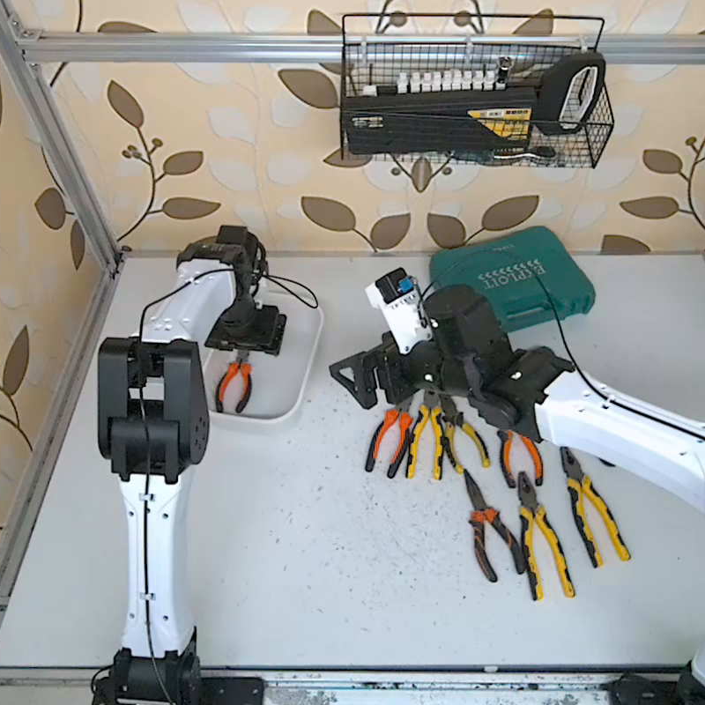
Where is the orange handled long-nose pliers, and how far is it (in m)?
(481, 515), 0.903 m
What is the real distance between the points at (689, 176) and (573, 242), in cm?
22.5
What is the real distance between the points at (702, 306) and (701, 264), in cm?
11.3
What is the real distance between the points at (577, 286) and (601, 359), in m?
0.134
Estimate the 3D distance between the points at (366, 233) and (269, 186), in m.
0.205
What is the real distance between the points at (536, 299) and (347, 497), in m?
0.468
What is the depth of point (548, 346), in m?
1.088
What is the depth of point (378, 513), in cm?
91.7
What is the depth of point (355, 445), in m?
0.981
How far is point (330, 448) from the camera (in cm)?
98.0
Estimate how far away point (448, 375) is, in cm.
70.2
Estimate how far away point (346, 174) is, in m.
1.127
